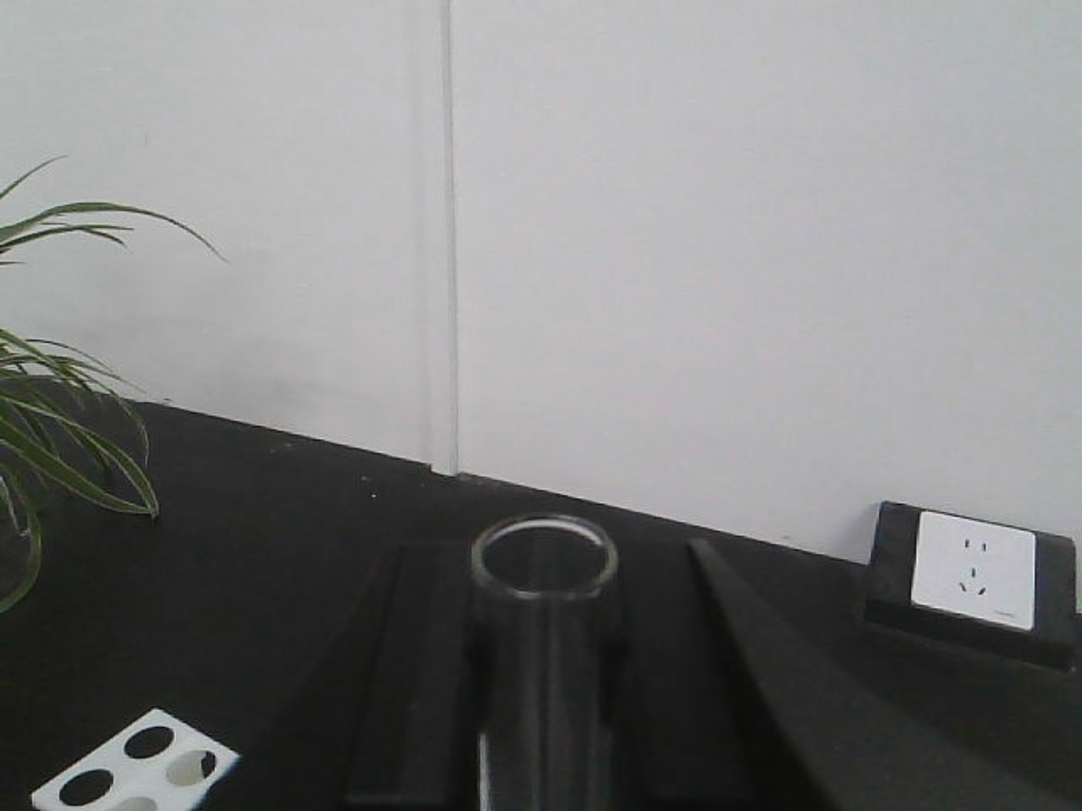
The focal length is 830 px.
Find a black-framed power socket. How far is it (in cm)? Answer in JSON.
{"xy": [956, 578], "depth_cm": 66.8}
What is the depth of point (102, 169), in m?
0.971
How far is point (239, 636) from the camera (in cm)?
65.1
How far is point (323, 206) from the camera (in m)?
0.867
